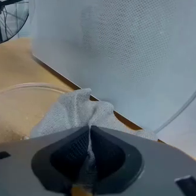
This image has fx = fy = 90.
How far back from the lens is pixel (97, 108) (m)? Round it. roughly 0.13 meters
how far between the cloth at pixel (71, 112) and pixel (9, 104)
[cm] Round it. roughly 12 centimeters
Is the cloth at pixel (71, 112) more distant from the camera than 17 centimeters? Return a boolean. false
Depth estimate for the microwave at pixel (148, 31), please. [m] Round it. roughly 0.07 meters
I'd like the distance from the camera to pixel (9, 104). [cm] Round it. roughly 12 centimeters
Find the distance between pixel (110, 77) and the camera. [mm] roughly 119 millimeters
